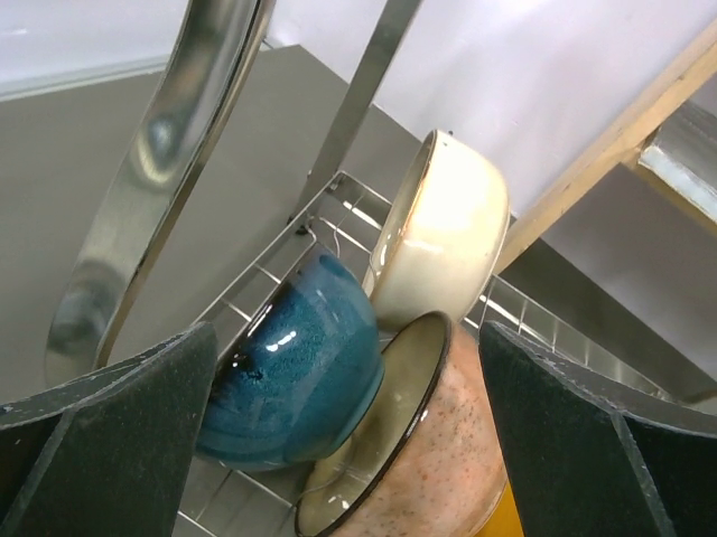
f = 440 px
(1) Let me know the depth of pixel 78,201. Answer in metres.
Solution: 0.344 m
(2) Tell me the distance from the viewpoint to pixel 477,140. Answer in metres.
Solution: 0.601 m
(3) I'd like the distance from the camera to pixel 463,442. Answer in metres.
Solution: 0.174 m
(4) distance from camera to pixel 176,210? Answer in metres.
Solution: 0.136 m
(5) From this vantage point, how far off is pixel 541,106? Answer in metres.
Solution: 0.546 m
